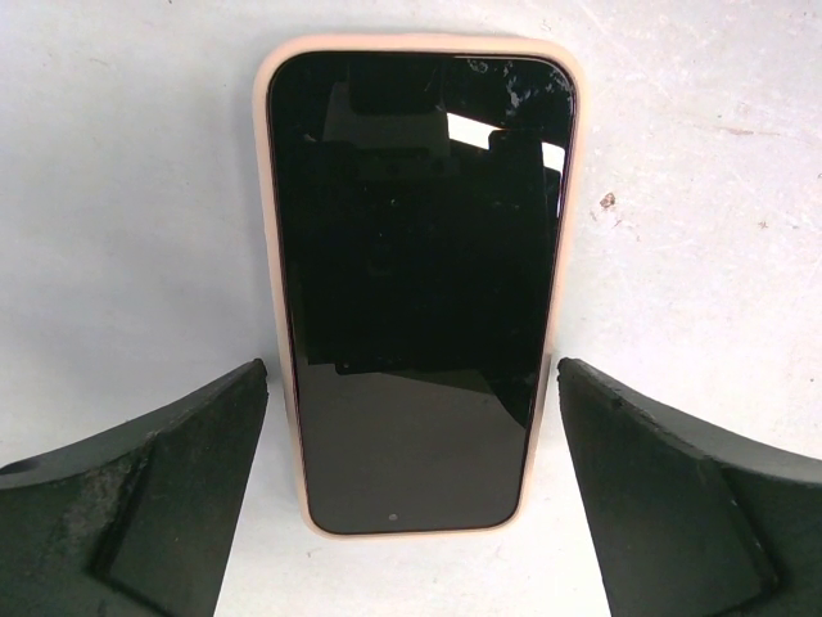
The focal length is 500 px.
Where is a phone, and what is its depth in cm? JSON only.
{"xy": [418, 154], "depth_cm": 11.9}
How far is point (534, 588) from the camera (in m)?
0.20
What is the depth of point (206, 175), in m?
0.12
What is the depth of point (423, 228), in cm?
12.6
